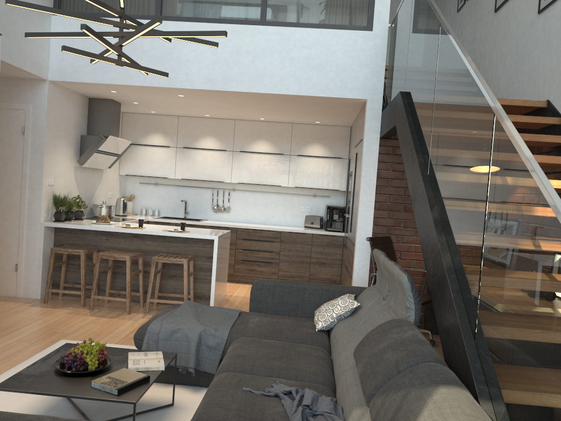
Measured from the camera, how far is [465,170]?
88.8 inches

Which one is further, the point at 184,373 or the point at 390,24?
the point at 390,24

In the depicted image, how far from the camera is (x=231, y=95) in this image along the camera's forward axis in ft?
17.6

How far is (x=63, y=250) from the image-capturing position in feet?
17.0

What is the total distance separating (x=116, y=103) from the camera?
250 inches

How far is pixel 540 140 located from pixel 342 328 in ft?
6.41

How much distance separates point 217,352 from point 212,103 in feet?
11.9

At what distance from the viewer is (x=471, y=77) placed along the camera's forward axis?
2270mm

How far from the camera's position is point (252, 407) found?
215cm

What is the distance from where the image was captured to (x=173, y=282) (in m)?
5.50

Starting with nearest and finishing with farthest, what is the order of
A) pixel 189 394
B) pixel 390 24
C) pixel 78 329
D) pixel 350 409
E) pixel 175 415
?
1. pixel 350 409
2. pixel 175 415
3. pixel 189 394
4. pixel 78 329
5. pixel 390 24

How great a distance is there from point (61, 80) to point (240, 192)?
313 centimetres

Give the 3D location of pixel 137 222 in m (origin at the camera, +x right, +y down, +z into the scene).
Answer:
(-1.95, 0.16, 6.65)

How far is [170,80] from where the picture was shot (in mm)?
5197

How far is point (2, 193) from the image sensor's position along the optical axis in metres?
5.36

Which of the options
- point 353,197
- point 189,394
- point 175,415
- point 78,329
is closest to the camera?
point 175,415

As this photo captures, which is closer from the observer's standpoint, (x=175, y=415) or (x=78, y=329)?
(x=175, y=415)

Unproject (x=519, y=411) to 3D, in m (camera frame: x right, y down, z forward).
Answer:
(0.75, 0.63, 1.53)

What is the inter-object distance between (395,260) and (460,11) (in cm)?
392

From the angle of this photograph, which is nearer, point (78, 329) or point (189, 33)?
point (189, 33)

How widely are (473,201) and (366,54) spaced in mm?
3338

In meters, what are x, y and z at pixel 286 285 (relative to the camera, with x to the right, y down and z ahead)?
(0.05, 0.60, 3.88)

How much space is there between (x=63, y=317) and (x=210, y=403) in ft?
10.4
